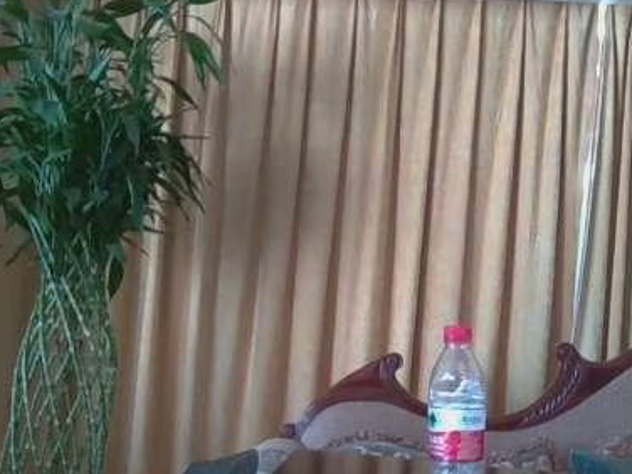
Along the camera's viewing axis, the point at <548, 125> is 265 centimeters out.
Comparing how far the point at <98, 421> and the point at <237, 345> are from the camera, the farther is the point at <237, 345>.
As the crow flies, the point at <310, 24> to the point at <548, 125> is 107 centimeters.
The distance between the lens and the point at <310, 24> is 286 centimeters.
